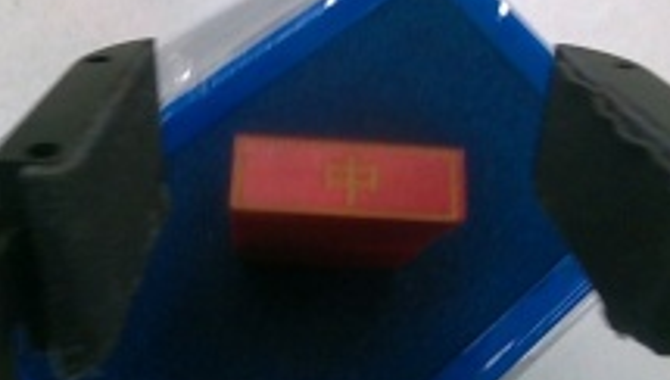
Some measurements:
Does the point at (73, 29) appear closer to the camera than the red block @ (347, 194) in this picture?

no

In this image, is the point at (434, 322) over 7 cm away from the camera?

yes

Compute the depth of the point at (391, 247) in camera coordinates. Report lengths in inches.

About 4.4 in from the camera.

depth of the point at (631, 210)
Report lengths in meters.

0.083 m, roughly.

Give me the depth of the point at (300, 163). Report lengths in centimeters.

Roughly 9.2 cm.

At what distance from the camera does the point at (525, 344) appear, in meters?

I'd say 0.132 m.

